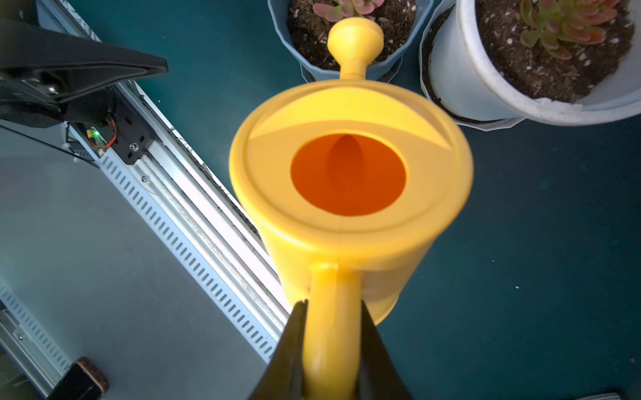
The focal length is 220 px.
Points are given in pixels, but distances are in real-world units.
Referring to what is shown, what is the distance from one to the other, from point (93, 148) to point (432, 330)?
0.613m

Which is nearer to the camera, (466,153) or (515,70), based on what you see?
(466,153)

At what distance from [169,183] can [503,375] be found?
583 millimetres

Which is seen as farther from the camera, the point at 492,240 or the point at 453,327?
the point at 453,327

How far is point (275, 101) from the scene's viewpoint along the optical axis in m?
0.097

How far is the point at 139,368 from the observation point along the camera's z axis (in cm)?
42.3

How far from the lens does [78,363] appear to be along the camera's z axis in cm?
43.0

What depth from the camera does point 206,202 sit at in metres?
0.365

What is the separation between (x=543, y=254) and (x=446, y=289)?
13.2cm

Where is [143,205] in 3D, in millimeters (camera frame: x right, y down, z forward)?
(-301, 27, 381)

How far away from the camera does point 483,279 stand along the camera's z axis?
31.8 cm

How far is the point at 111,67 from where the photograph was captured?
0.167 meters

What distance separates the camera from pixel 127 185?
382 millimetres

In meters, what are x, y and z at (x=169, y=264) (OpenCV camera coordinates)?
(-0.260, 0.121, 0.388)

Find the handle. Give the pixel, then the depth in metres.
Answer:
(329, 311), 0.058 metres

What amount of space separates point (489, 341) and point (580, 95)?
0.313m

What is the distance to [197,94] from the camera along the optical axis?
349mm

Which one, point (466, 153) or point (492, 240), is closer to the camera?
point (466, 153)
